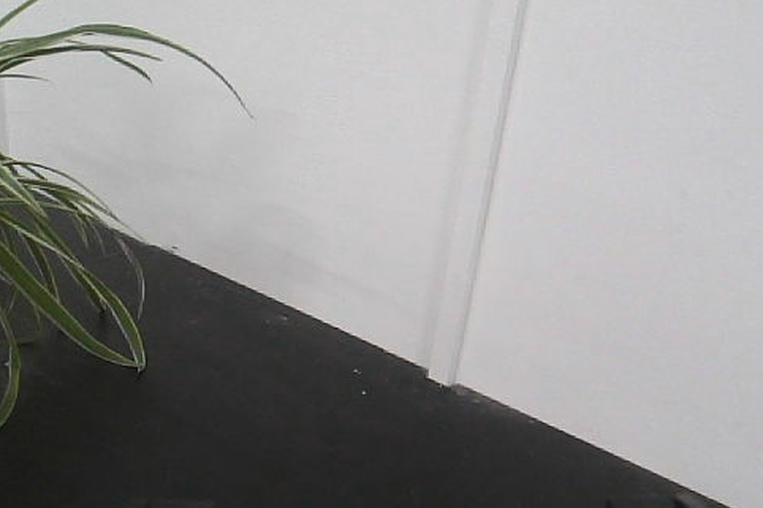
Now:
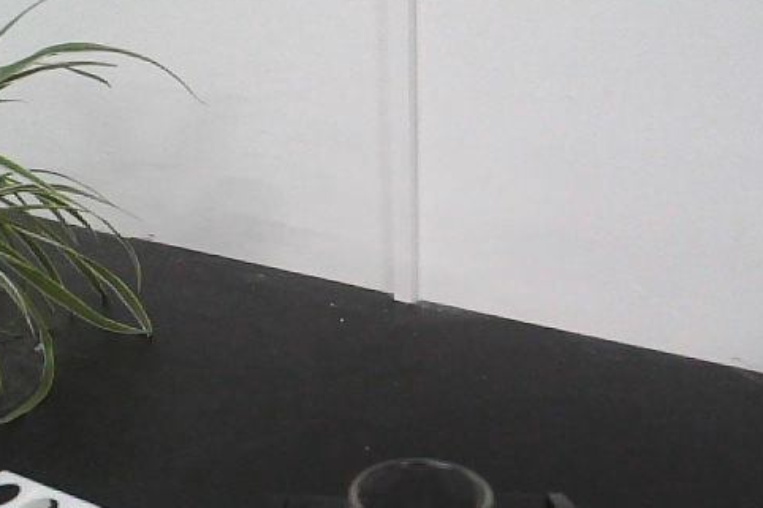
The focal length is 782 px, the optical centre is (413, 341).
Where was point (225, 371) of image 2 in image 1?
[214, 435]
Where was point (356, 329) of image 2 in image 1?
[377, 409]
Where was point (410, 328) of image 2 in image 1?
[440, 418]
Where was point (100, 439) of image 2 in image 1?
[42, 502]
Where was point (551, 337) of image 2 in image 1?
[604, 464]
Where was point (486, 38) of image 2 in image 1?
[595, 105]
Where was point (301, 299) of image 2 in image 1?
[321, 357]
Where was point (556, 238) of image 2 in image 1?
[632, 350]
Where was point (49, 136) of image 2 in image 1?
[86, 120]
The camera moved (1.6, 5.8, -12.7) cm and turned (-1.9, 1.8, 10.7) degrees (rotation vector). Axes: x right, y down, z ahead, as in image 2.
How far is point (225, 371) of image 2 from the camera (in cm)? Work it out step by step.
In image 1: (214, 435)
Lens distortion: small
With the camera's turn undone = (214, 435) rotated by (1.9, -1.8, -10.7) degrees = (207, 447)
Shift in y = 447 - 371 = 76 px
Pixels from centre = 447 - 341 = 106 px
Depth = (focal length × move down - pixels from centre × move ahead) / shift = (782 × 5.8 - 106 × (-12.7)) / 76 = (4535.6 - (-1346.2)) / 76 = 5881.8 / 76 = 77.4 cm
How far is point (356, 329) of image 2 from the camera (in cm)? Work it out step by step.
In image 1: (377, 409)
Lens distortion: small
With the camera's turn undone = (377, 409) rotated by (1.9, -1.8, -10.7) degrees = (363, 391)
Shift in y = 391 - 329 = 62 px
Pixels from centre = 391 - 341 = 50 px
Depth = (focal length × move down - pixels from centre × move ahead) / shift = (782 × 5.8 - 50 × (-12.7)) / 62 = (4535.6 - (-635)) / 62 = 5170.6 / 62 = 83.4 cm
